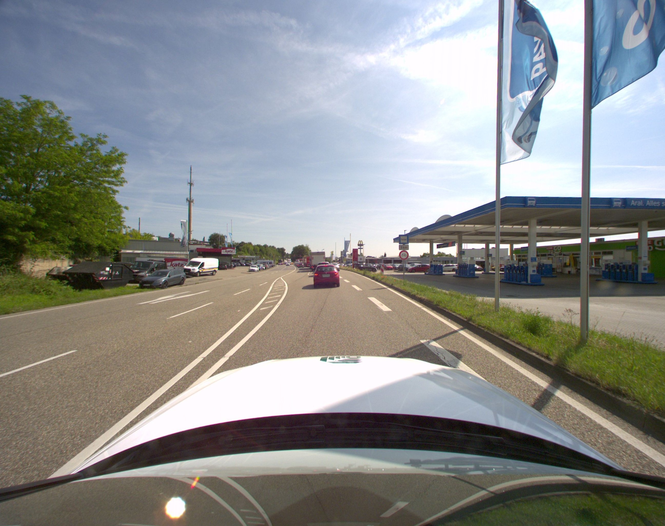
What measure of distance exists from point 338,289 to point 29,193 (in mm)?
20125

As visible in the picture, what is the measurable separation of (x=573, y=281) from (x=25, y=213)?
38.3 metres

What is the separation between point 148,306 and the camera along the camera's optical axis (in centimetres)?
1093

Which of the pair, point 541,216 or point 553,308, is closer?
point 553,308

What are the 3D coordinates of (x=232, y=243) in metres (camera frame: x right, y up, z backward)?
(-26.13, 4.51, -62.01)

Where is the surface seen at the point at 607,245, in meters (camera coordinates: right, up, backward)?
(30.06, 1.76, -27.71)

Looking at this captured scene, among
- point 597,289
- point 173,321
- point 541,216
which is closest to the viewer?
point 173,321

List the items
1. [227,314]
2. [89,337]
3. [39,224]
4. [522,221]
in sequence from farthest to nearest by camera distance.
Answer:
1. [522,221]
2. [39,224]
3. [227,314]
4. [89,337]

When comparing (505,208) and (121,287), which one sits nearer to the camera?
(505,208)

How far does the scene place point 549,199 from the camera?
15187 millimetres

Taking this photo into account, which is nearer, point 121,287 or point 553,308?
point 553,308

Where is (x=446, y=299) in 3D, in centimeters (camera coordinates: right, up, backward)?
(336, -116, -764)

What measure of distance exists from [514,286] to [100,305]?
79.3 feet

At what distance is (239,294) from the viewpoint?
1370cm

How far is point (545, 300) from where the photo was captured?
1150cm

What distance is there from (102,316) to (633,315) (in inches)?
706

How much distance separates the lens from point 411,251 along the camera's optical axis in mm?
15232

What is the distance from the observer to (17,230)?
1350cm

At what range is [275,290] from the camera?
610 inches

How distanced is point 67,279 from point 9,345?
17.5 meters

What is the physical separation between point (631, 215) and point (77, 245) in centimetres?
4855

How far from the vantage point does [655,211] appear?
1660cm

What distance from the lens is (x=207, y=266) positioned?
3528 cm
